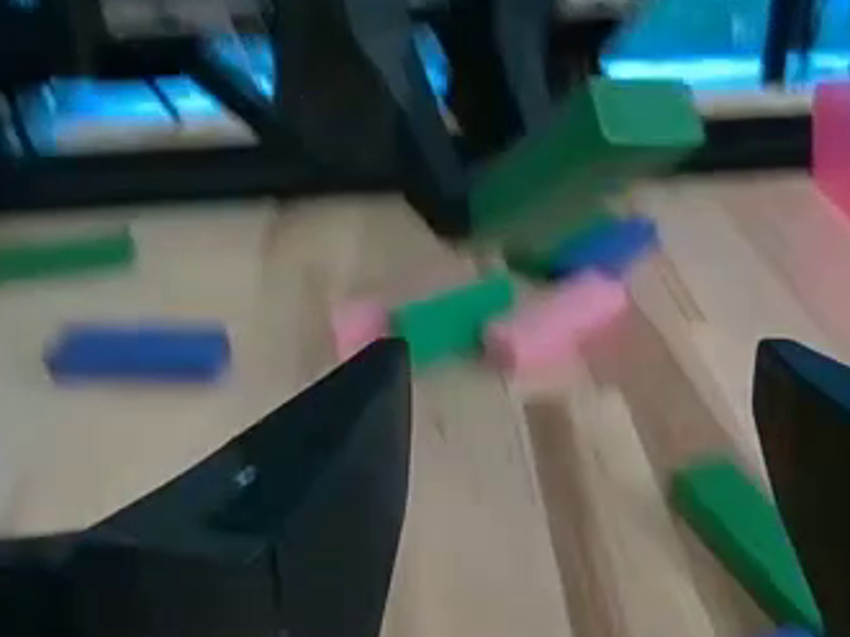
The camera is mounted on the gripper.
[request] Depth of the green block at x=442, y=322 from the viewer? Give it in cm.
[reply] 38.1 cm
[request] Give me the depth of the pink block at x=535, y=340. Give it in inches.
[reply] 15.0 in
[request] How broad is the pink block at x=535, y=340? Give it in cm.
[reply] 3.0 cm
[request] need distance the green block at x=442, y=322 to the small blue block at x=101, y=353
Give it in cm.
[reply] 15.1 cm
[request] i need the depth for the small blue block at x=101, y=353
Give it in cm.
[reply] 36.8 cm
